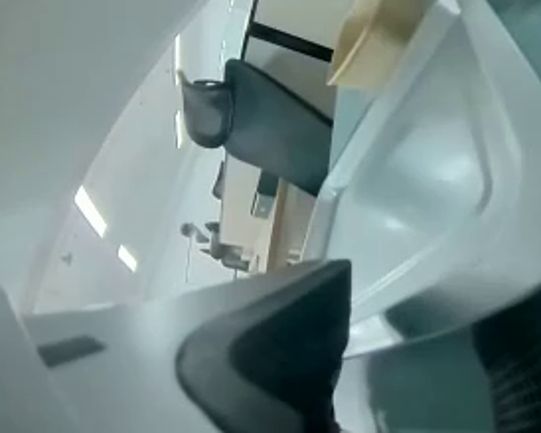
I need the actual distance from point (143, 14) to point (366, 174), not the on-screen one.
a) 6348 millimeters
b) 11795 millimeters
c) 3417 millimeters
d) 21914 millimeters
c)
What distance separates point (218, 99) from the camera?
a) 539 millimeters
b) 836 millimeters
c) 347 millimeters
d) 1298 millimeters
b)
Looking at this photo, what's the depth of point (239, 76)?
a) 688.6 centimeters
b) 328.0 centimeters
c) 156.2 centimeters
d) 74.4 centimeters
d)
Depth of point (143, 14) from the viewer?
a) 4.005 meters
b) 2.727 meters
b)
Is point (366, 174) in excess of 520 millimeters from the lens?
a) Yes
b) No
b)
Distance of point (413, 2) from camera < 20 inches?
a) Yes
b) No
a)
